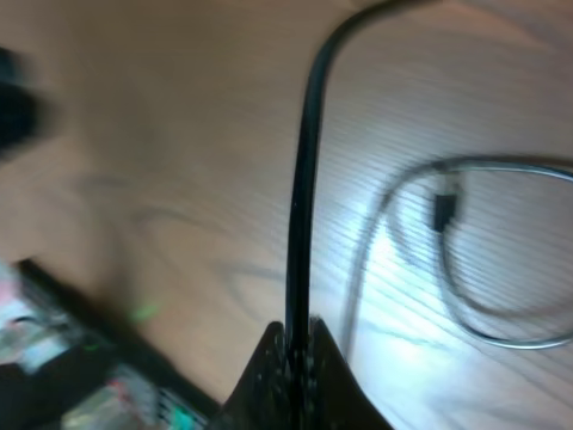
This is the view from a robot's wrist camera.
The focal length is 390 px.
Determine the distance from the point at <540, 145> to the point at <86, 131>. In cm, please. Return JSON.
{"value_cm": 37.3}

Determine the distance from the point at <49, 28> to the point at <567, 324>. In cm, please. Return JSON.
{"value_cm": 46.3}

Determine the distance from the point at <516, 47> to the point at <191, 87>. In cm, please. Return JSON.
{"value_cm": 21.1}

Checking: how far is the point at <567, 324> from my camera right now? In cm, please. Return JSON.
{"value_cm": 20.6}

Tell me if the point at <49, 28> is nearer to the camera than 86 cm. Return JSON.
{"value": true}

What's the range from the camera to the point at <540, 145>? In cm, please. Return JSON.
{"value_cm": 18.7}

